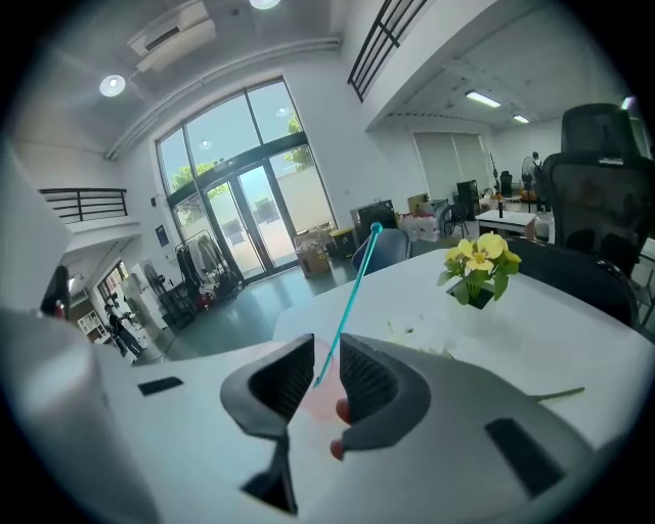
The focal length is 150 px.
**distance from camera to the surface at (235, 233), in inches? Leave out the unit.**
119.2

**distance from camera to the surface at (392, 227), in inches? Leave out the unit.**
92.4

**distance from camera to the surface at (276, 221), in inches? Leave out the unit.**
122.4

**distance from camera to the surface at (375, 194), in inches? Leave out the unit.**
115.7

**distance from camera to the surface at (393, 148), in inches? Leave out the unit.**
106.9

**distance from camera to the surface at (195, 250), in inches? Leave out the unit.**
96.0

